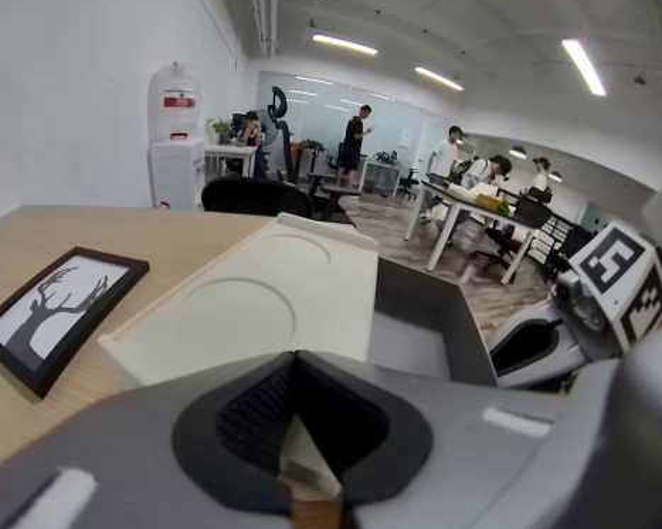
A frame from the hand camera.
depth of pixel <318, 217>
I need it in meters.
1.283 m

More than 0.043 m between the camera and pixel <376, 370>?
yes

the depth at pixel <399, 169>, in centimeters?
438.4 cm

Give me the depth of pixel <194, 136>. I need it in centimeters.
103.4 cm

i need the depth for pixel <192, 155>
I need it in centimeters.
98.0 cm

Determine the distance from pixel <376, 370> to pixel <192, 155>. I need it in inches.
54.7 in

